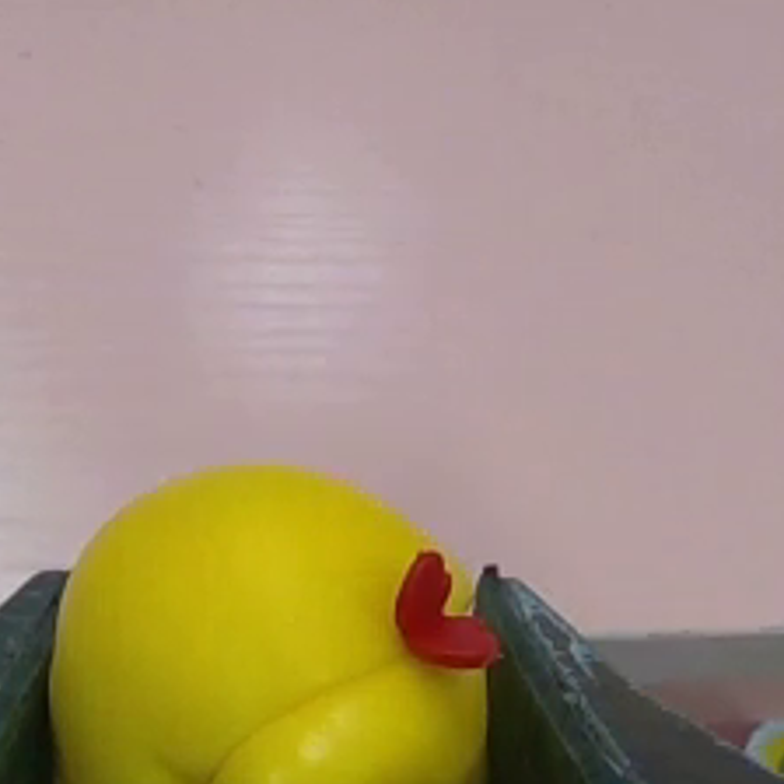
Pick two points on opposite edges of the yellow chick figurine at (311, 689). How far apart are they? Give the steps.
Real size ≈ 3.4 cm
Edge pixels: (50, 689), (484, 689)
Size in the image = 484 - 50 = 434 px
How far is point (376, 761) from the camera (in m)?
0.093
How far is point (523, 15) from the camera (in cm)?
23.9
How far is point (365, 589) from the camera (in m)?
0.099
